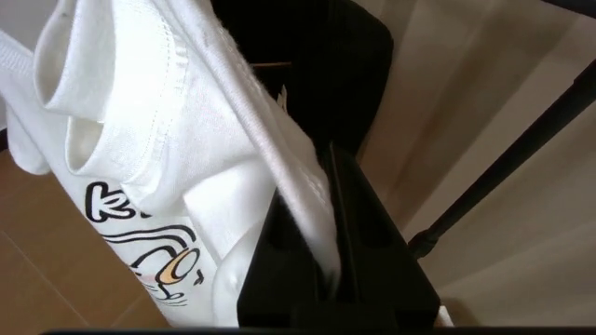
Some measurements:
Along the viewing direction, how far away is the spot at <133, 294>? [millimetres] Digits only. -> 1085
the camera and the spot at <153, 313> less than 610 millimetres apart? (yes/no) -> No
The spot at <129, 282> — depth? [millimetres] Digits only. -> 1099
